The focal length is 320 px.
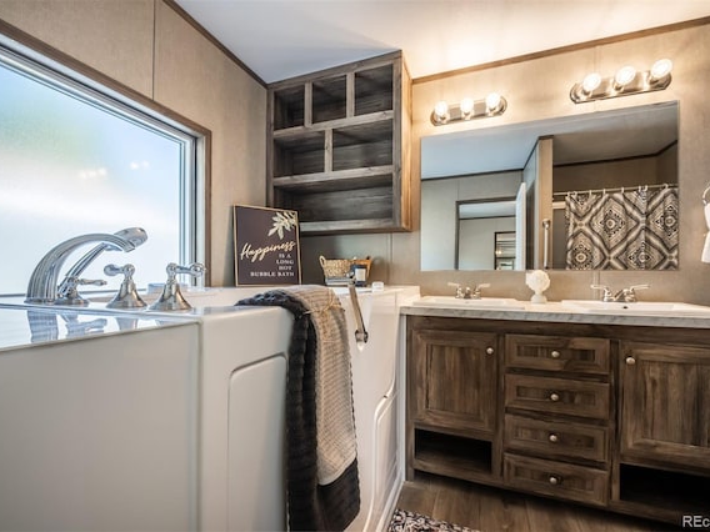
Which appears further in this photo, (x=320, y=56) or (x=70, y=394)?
(x=320, y=56)

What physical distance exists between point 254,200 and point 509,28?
1755 mm

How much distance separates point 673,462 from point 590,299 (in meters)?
0.82

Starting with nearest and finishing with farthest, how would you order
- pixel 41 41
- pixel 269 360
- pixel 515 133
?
pixel 269 360
pixel 41 41
pixel 515 133

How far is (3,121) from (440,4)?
185cm

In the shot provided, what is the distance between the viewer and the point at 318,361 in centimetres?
77

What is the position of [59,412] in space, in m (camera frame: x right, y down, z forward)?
(-0.34, 0.17, 0.39)

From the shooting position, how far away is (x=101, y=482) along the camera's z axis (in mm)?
427

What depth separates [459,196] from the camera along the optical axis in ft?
6.76

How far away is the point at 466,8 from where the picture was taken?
5.16 ft

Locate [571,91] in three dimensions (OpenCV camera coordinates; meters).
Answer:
(1.25, -1.00, 1.82)

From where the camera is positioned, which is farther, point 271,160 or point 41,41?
point 271,160

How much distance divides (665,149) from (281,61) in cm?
223

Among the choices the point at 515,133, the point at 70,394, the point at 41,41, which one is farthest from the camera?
the point at 515,133

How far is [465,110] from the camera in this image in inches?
78.9

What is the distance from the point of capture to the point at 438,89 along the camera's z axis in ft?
6.91

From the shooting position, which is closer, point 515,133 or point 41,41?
point 41,41

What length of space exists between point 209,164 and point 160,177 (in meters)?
0.25

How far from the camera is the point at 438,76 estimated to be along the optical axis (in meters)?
2.09

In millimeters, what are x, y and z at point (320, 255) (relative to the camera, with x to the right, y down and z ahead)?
(-247, -77, 2361)

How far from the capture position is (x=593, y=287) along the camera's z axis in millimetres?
1790

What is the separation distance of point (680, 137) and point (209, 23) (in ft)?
8.37

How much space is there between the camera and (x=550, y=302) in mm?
1803
